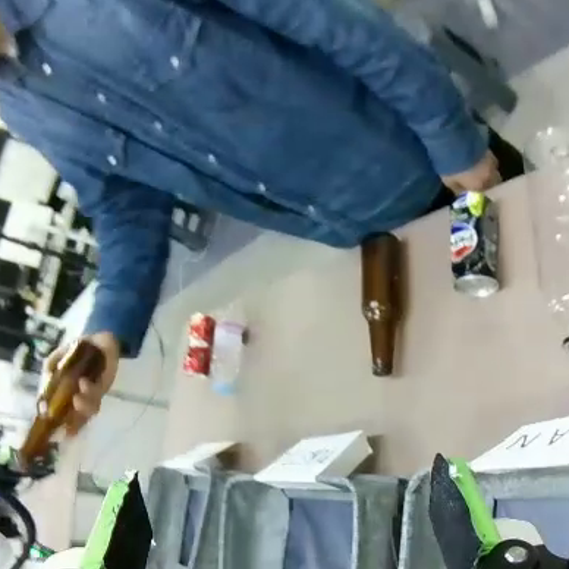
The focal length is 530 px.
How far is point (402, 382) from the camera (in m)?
0.656
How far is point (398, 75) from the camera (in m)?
0.536
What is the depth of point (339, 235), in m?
0.840
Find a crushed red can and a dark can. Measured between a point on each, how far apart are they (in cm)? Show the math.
Crushed red can: at (201, 324), depth ≈ 110.6 cm
Dark can: at (475, 225), depth ≈ 55.7 cm
Gap across the image ≈ 37.9 cm
Depth gap = 110.6 - 55.7 = 54.9 cm
Straight-line distance = √(gap across the image² + depth gap²) = √(37.9² + 54.9²) = 66.7 cm
